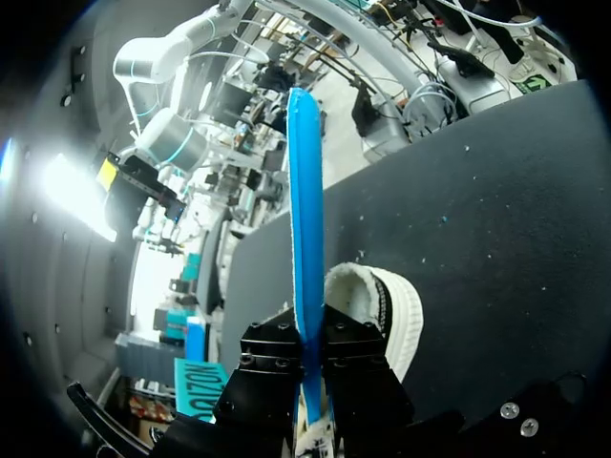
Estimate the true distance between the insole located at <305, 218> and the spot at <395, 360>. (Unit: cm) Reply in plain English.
The distance separating the insole located at <305, 218> and the spot at <395, 360> is roughly 10.4 cm.

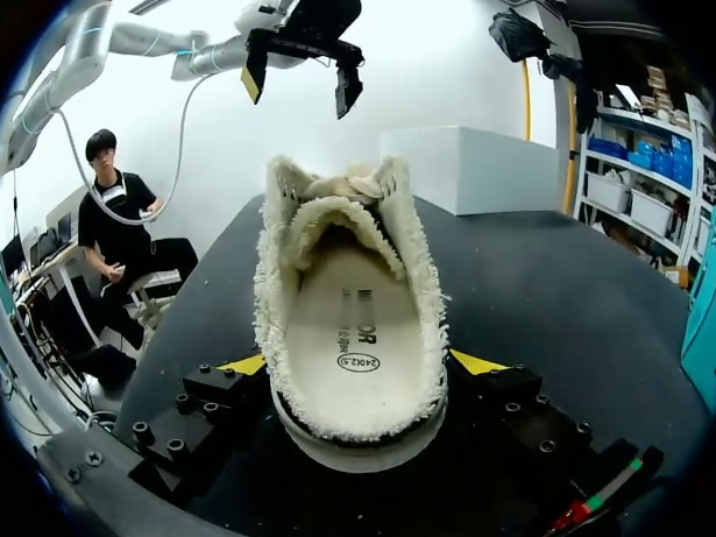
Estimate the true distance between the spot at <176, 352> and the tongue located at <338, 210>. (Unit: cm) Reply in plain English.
The distance separating the spot at <176, 352> and the tongue located at <338, 210> is roughly 15.0 cm.

